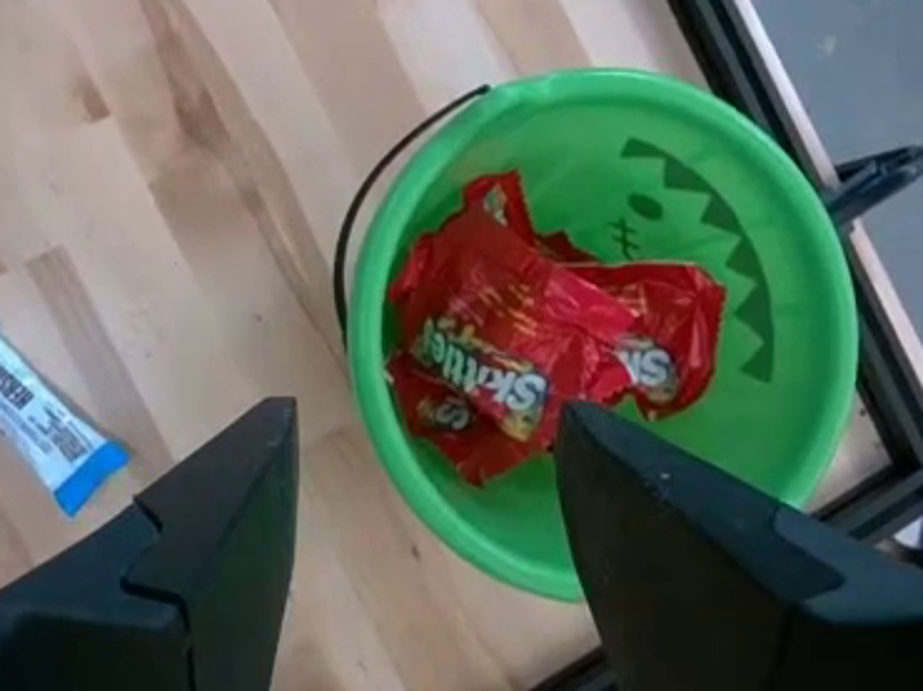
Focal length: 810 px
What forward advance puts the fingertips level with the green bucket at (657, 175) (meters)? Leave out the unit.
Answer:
0.204
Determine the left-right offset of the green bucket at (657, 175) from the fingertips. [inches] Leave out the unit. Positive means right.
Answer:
3.8
